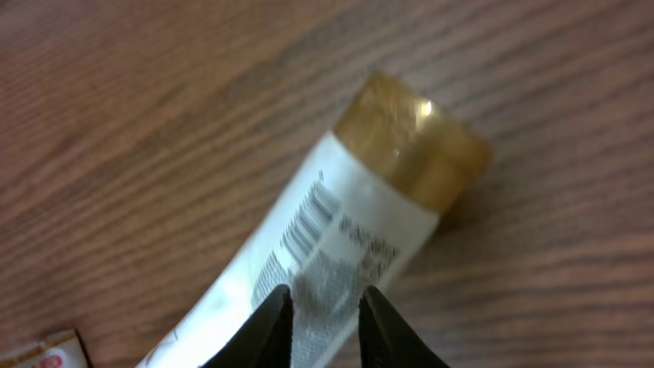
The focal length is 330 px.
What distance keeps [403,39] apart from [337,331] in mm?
120

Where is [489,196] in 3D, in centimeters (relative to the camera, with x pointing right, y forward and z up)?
(6.8, 13.6, -0.6)

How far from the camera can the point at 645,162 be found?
0.123 metres

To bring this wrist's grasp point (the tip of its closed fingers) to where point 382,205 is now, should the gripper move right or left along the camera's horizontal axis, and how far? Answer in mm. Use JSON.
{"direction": "right", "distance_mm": 17}

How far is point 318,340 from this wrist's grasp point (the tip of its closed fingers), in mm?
21

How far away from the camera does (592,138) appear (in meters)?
0.127

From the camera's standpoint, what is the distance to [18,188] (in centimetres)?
19.9

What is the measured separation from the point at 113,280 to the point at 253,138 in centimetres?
11.3

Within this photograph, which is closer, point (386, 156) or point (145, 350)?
point (386, 156)

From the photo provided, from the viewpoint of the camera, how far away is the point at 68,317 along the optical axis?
190 mm

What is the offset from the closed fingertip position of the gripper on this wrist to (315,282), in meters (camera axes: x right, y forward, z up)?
(-0.003, 0.009, 0.003)

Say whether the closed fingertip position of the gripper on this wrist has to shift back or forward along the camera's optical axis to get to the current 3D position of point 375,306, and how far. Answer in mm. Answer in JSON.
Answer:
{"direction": "back", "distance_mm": 17}

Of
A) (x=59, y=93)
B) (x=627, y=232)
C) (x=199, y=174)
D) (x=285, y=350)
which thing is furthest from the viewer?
(x=59, y=93)

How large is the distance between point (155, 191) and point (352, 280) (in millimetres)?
124

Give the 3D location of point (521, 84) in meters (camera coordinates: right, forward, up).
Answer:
(0.080, 0.133, 0.040)

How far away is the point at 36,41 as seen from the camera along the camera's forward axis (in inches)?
7.66

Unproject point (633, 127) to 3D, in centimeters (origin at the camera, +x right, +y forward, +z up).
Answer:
(11.6, 12.4, 2.1)

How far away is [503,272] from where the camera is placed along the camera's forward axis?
134 millimetres

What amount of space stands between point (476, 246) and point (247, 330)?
0.345 ft

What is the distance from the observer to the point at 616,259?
0.410 feet

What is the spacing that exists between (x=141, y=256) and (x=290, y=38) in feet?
0.450

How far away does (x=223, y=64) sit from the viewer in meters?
0.165

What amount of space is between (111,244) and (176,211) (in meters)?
0.046

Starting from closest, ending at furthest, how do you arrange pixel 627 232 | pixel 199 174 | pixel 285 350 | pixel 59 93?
pixel 285 350
pixel 627 232
pixel 199 174
pixel 59 93

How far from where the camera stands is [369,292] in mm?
86

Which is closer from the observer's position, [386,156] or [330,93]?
[386,156]

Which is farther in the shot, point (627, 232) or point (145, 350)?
point (145, 350)
